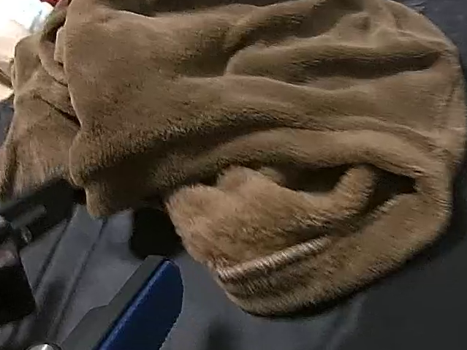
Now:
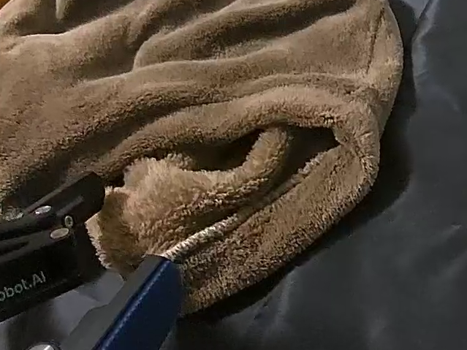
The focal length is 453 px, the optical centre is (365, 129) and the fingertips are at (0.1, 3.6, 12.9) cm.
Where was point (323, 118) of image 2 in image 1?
[412, 170]
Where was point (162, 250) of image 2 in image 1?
[260, 256]
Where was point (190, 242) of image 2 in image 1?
[290, 254]
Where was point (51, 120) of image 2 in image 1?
[152, 108]
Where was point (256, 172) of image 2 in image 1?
[350, 203]
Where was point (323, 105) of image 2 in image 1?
[412, 158]
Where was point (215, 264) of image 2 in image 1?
[308, 276]
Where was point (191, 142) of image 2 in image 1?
[286, 162]
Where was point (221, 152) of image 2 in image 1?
[305, 175]
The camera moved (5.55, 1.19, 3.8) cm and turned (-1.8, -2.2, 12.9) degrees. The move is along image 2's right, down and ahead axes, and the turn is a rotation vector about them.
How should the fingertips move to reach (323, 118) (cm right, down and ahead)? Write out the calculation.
In image 1: (412, 170)
Lens distortion: small
With the camera's turn undone = (412, 170) rotated by (1.8, 2.2, -12.9) degrees = (436, 142)
Disparity in x = 436 - 323 = 113 px
Pixels from centre = 436 - 365 = 71 px
Depth = (focal length * move right - pixels from centre * move ahead) / disparity = (453 * 5.55 - 71 * 3.8) / 113 = (2514.15 - 269.8) / 113 = 2244.35 / 113 = 19.9 cm
Right of the camera = (x - centre x) * depth / focal length = (323 - 365) * 19.9 / 453 = -1.8 cm
Down from the camera = (y - centre y) * depth / focal length = (118 - 129) * 19.9 / 453 = -0.5 cm
Offset = (right, down, depth) - fingertips = (-1.8, -0.5, 19.9) - (0.1, 3.6, 12.9) = (-1.9, -4.1, 7.0) cm
Is that point where the fingertips would close? no
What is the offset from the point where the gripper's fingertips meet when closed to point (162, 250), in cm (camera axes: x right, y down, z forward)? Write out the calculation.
In image 1: (260, 256)
Lens distortion: too large to triangulate
Estimated depth ~ 17.1 cm
Right of the camera ~ -8.5 cm
Down from the camera ~ 5.0 cm
Offset = (right, down, depth) - fingertips = (-8.5, 5.0, 17.1) - (0.1, 3.6, 12.9) = (-8.6, 1.4, 4.2) cm
Is that point where the fingertips would close? no
